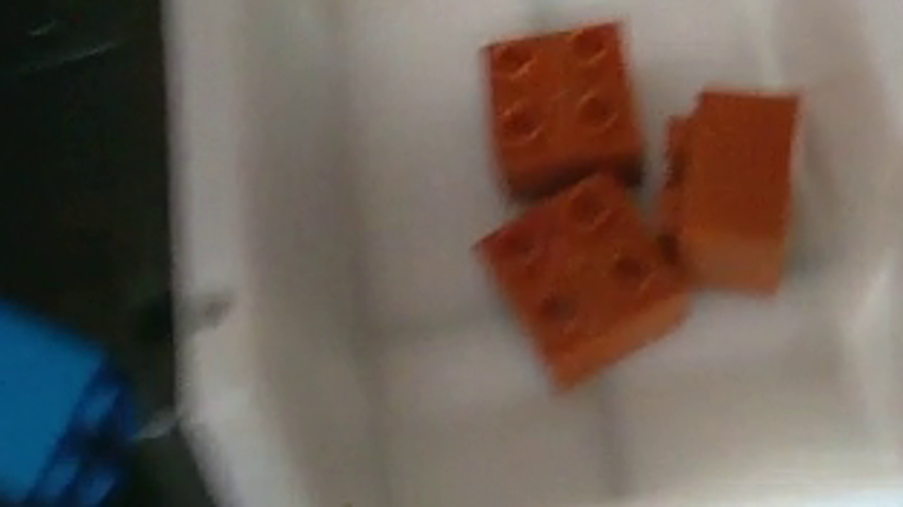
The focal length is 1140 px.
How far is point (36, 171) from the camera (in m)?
0.29
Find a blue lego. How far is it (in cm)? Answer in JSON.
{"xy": [15, 407], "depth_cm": 23.3}
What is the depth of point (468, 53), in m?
0.28
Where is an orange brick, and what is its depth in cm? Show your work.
Location: (734, 214)
Edges: (728, 287), (744, 92)
Size in pixels = √((744 - 728)² + (287 - 92)²) = 196 px
Actual size ≈ 3.9 cm
Distance from the camera = focal length × actual size / size in pixels = 1140 × 3.9 / 196 = 22.7 cm
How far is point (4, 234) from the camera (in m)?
0.29
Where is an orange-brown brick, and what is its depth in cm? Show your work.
Location: (561, 93)
Edges: (548, 36), (574, 180)
Size in pixels = √((574 - 548)² + (180 - 36)²) = 146 px
Actual size ≈ 3.2 cm
Distance from the camera = focal length × actual size / size in pixels = 1140 × 3.2 / 146 = 25.0 cm
